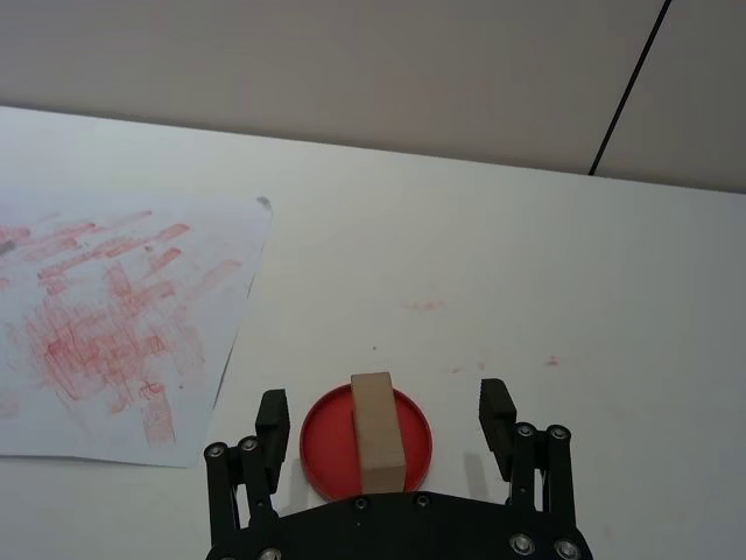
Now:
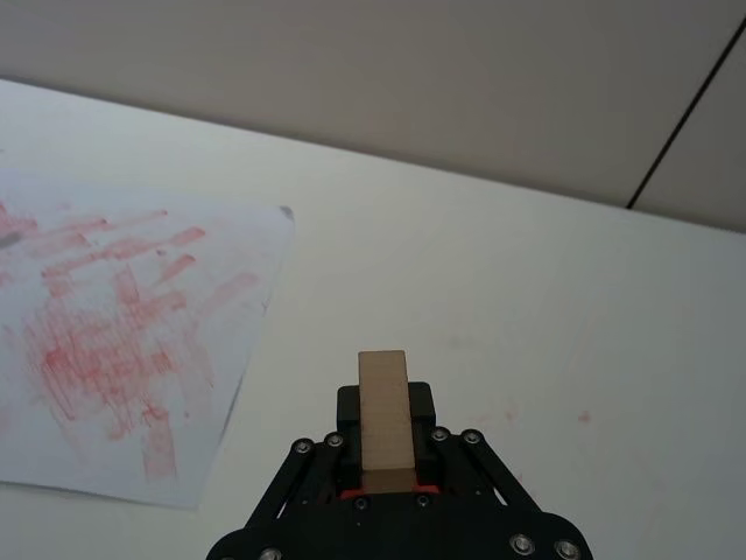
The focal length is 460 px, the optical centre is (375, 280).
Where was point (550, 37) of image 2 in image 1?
[494, 20]
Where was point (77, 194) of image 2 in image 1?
[66, 203]
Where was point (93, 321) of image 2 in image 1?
[89, 313]
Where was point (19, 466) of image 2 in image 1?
[31, 442]
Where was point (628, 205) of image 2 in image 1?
[590, 172]
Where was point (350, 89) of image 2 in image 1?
[315, 85]
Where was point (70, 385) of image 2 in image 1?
[72, 370]
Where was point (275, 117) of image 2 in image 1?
[248, 119]
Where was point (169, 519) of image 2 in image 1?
[171, 478]
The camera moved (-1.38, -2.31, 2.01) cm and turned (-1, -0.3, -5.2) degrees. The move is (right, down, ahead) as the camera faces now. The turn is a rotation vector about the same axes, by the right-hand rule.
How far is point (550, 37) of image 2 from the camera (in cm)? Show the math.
Same point in image 1: (494, 20)
Lens distortion: small
Corrected for the turn = (494, 20) rotated by (1, 0.3, 5.2) degrees = (521, 21)
Disparity in x = 521 - 550 = -29 px
Pixels from centre = 521 - 375 = 146 px
Depth = (focal length × move right - pixels from centre × move ahead) / disparity = (460 × (-1.38) - 146 × 2.01) / (-29) = (-634.8 - 293.46) / (-29) = -928.26 / (-29) = 32.0 cm
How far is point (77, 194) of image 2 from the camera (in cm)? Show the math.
Same point in image 1: (66, 203)
Lens distortion: small
Corrected for the turn = (66, 203) rotated by (1, 0.3, 5.2) degrees = (77, 167)
Disparity in y = 167 - 194 = -27 px
Pixels from centre = 167 - 280 = -113 px
Depth = (focal length × move down - pixels from centre × move ahead) / disparity = (460 × (-2.31) - (-113) × 2.01) / (-27) = (-1062.6 - (-227.13)) / (-27) = -835.47 / (-27) = 30.9 cm
